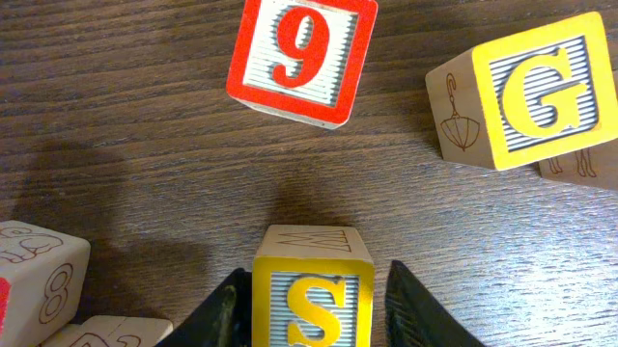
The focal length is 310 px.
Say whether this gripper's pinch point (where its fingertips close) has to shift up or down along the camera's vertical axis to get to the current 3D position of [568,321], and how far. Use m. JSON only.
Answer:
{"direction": "down", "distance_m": 0.019}

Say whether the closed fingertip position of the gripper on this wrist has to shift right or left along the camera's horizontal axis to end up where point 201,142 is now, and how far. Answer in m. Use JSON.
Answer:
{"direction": "left", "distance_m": 0.036}

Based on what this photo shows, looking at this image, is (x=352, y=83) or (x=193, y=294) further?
(x=193, y=294)

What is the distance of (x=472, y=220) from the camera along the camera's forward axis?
0.107 metres

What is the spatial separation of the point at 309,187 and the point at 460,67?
5.7cm

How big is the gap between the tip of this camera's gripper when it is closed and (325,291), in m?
0.022

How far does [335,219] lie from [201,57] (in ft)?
0.231

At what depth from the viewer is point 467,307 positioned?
0.110m

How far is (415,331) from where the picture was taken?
6.1 cm

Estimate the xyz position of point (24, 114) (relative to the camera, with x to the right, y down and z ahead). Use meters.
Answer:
(-0.097, -0.021, 0.106)

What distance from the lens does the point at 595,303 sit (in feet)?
0.359

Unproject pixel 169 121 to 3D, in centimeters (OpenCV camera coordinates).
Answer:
(-4.7, -1.8, 10.5)

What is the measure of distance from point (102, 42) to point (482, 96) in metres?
0.116

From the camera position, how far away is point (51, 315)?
0.098 metres

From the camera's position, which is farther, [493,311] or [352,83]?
[493,311]

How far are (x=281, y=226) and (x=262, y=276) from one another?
3.0cm

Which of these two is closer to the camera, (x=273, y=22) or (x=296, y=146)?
(x=273, y=22)

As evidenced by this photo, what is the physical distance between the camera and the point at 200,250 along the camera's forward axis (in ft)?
0.359

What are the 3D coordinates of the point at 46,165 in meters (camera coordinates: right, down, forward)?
(-0.091, -0.003, 0.108)

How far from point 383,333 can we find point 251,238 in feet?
0.181

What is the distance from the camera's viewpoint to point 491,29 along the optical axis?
3.96 inches

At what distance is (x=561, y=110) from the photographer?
0.239ft

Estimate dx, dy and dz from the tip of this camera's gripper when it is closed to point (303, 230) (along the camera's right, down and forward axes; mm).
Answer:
(-1, -16, 5)

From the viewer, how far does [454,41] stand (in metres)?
0.101

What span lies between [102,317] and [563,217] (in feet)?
0.542
